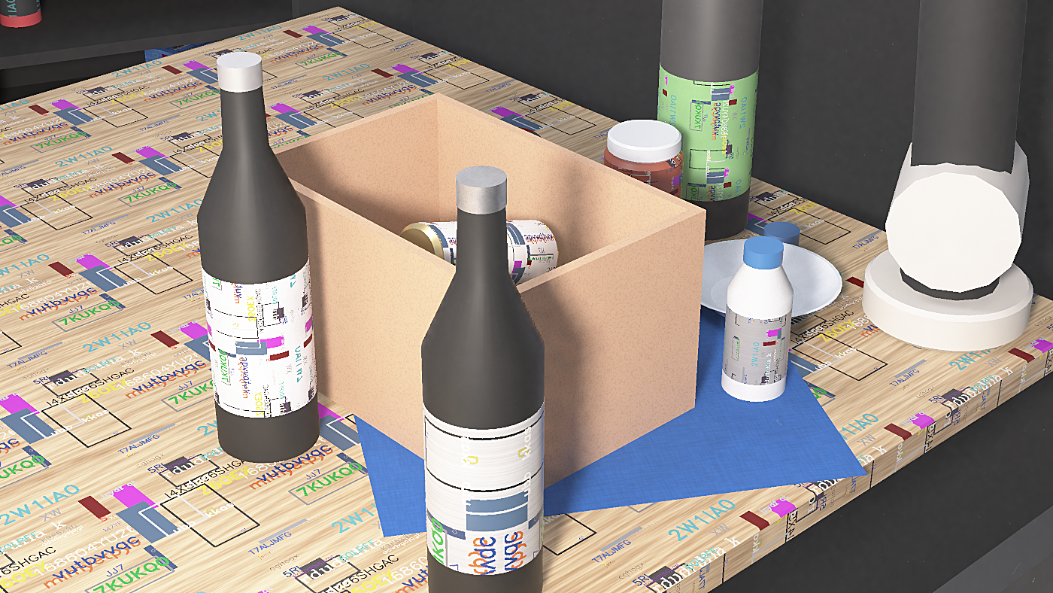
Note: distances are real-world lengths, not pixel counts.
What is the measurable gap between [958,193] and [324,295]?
1.639ft

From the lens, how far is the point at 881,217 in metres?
1.799

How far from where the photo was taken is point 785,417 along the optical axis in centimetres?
135.9

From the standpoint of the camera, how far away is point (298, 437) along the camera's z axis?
1.305 metres

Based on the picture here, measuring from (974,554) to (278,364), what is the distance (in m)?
0.904

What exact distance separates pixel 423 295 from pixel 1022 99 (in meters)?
0.680

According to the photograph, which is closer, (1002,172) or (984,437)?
(1002,172)

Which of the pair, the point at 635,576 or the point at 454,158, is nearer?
the point at 635,576

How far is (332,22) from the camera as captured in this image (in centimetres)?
210.8

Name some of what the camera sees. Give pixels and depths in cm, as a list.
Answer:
- bottle [256,284]: 123.1 cm

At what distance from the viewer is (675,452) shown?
1.317 metres

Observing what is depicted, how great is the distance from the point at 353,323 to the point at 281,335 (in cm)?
7.6

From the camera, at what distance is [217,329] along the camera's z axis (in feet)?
4.135

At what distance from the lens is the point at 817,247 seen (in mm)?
1606

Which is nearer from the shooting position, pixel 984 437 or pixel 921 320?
pixel 921 320

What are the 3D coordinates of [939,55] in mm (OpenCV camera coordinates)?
(318, -185, 1363)

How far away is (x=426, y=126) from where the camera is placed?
1.472m

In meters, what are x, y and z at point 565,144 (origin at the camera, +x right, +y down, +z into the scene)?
(0.040, -0.155, 1.804)
